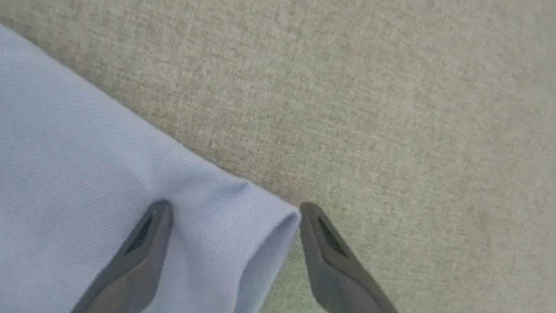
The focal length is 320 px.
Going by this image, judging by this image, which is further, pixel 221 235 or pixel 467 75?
pixel 467 75

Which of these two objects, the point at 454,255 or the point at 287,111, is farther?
the point at 454,255

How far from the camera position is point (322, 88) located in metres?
0.112

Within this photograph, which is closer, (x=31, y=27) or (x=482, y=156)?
(x=31, y=27)

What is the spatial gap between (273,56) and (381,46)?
4.4 centimetres

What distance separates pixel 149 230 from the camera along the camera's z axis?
82 millimetres

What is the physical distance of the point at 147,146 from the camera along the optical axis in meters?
0.082

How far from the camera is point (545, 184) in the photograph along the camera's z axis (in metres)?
0.183

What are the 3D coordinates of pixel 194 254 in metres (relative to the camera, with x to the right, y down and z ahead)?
(-0.024, 0.029, 0.091)

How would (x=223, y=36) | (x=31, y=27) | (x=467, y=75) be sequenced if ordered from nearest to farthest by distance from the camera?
1. (x=31, y=27)
2. (x=223, y=36)
3. (x=467, y=75)

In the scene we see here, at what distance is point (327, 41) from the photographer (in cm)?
11.2

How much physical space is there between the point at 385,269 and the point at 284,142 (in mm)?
66

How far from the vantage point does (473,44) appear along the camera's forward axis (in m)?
0.148

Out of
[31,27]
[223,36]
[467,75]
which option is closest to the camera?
[31,27]

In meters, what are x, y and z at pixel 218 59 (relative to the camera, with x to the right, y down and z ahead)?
(-0.018, -0.029, 0.095)

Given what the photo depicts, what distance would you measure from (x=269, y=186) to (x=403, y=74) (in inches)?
2.69

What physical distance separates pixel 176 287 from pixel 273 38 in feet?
0.267

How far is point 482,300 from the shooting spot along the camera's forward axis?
161 millimetres

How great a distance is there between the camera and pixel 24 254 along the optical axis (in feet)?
0.234

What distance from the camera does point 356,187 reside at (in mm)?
120

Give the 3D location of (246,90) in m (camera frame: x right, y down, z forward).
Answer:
(-0.010, -0.020, 0.099)

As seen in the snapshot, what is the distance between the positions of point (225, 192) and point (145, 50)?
4.5 centimetres

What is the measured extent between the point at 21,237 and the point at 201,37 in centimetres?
7.1
